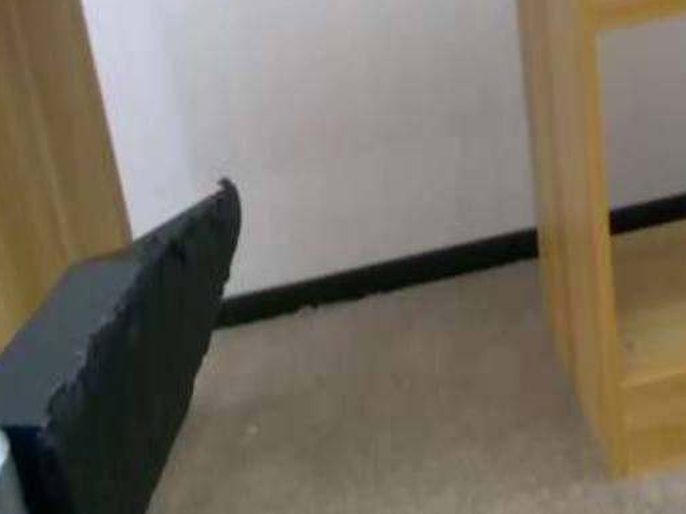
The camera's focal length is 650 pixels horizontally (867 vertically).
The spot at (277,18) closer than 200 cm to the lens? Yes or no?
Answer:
Yes
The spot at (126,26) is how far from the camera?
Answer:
About 123 cm
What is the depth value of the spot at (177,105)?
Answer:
About 125 cm
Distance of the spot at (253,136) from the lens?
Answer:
About 125 cm
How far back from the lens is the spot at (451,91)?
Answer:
About 118 cm
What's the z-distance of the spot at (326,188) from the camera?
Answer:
About 125 cm
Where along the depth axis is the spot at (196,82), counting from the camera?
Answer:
About 124 cm
